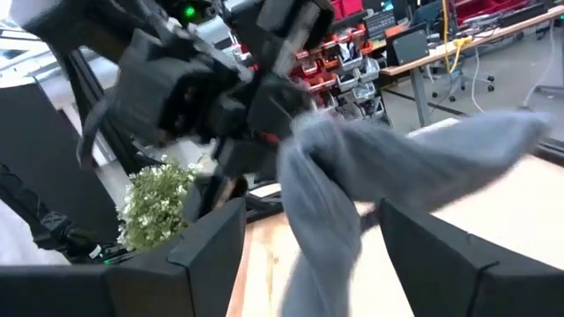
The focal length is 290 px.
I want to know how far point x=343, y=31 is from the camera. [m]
~1.955 m.
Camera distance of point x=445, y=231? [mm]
~74 mm.
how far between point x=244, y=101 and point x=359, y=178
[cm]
~10.3 cm.
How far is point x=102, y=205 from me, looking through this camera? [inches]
~108.1 in.
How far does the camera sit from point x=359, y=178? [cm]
~12.2 cm.
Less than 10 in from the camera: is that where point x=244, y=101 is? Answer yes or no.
Yes.
